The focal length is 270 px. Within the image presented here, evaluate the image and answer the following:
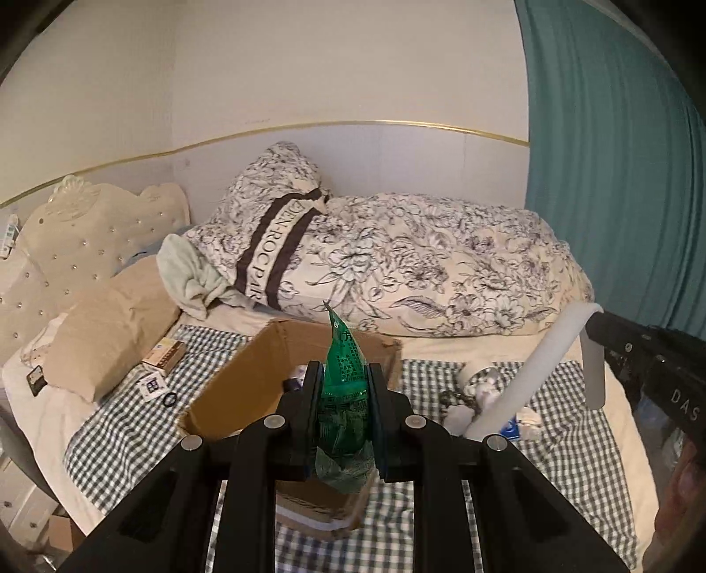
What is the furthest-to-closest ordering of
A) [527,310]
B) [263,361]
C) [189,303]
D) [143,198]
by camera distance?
[143,198], [189,303], [527,310], [263,361]

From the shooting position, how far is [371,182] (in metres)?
1.208

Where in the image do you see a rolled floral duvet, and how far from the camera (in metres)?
(419,273), 0.624 metres

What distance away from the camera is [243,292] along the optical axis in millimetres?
659

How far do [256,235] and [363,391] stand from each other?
2.075ft

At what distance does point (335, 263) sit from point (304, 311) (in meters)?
0.135

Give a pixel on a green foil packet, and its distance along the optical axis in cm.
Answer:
[343, 397], 9.6 cm

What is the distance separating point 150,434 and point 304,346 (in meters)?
0.357

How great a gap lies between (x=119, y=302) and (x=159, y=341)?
0.628 feet

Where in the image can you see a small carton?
(163, 356)

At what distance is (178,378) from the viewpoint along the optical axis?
1.664ft

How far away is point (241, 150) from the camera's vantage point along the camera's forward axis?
1.269 meters

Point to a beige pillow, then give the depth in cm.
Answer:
(110, 326), 49.5 cm

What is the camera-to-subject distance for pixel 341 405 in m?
0.095

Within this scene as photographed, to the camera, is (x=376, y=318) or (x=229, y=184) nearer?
(x=376, y=318)

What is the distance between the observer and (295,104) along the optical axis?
109.3 centimetres

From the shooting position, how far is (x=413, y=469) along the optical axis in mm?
64

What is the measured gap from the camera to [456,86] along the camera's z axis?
86.9 cm

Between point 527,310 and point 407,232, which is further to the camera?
point 407,232

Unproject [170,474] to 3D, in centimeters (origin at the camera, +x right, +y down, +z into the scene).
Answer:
(-4.6, 4.6, 5.1)

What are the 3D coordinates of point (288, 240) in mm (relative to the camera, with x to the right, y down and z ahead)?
(-130, -152, 644)

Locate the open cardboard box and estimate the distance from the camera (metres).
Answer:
[238, 388], 0.381 metres
